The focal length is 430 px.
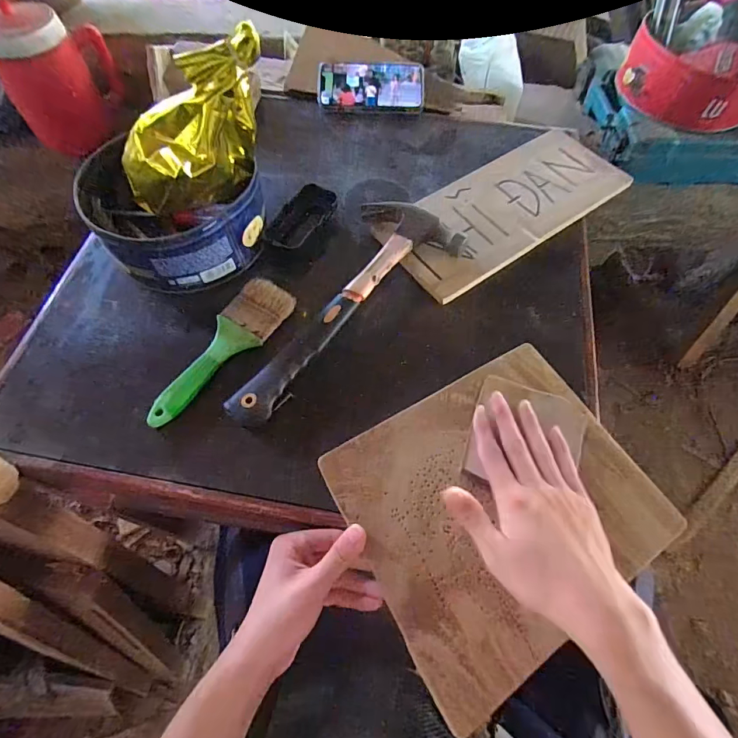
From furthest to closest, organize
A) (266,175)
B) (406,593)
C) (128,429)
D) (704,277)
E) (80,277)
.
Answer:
1. (704,277)
2. (266,175)
3. (80,277)
4. (128,429)
5. (406,593)

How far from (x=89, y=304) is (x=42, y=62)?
20.96 inches

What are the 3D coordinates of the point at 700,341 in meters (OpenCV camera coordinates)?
(0.874, -0.071, 1.138)

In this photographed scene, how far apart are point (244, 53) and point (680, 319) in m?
1.271

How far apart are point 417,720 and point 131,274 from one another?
54.0 cm

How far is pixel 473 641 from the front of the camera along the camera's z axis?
0.338m

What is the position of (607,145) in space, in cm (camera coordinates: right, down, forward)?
(44.1, -41.4, 79.9)

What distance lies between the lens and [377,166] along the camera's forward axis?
0.610 m

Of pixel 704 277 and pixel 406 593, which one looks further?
pixel 704 277

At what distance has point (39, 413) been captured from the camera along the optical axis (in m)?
0.440

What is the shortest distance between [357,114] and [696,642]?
4.269 feet

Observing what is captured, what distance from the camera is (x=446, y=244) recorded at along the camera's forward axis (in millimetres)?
512

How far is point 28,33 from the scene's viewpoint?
2.258 ft

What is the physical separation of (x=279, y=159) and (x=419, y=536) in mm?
527

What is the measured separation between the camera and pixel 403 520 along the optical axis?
0.378 meters

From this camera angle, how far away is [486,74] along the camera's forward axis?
29.23 inches

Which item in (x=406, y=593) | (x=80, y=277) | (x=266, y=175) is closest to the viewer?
(x=406, y=593)

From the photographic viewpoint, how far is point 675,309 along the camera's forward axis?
1203 millimetres

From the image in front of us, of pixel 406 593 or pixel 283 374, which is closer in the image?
pixel 406 593

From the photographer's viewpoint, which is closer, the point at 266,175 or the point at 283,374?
the point at 283,374

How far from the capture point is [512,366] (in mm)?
448

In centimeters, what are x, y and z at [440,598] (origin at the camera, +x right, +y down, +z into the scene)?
(5.8, 18.6, 35.1)

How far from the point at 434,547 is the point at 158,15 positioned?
3.860 feet
